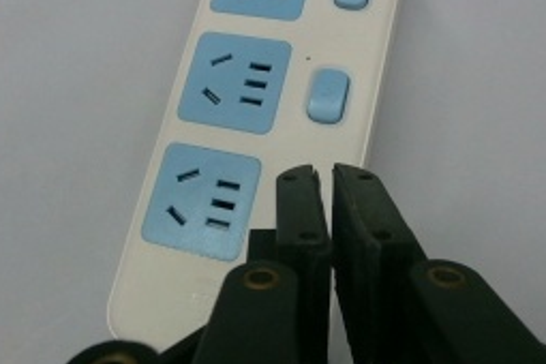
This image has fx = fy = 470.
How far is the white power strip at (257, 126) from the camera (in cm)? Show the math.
Real size ≈ 7.0 cm
Edges: (171, 100), (365, 160)
Size in pixels = sqrt((365 - 171)^2 + (160 - 100)^2) = 203 px
Depth = focal length * real size / size in pixels = 470 * 7.0 / 203 = 16.2 cm
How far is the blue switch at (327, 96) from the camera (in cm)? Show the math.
Real size ≈ 1.9 cm
Edges: (322, 123), (334, 69)
Size in pixels = sqrt((334 - 322)^2 + (123 - 69)^2) = 55 px
Depth = focal length * real size / size in pixels = 470 * 1.9 / 55 = 16.2 cm
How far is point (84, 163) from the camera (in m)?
0.195
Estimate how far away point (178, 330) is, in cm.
14.2
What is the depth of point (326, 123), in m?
0.150
